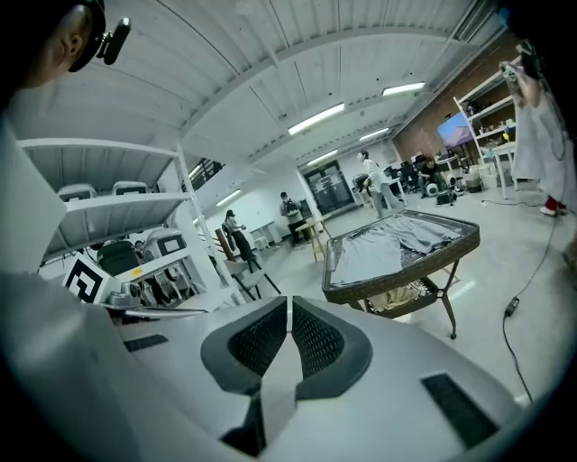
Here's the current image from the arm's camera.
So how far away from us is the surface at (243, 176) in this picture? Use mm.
About 4394 mm

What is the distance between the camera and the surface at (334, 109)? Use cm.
About 198.6 cm

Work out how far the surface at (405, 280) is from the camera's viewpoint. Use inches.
About 12.8 in

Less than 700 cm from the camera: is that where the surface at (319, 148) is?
Yes

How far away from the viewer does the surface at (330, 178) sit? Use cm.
About 524.7 cm

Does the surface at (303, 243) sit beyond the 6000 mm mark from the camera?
No

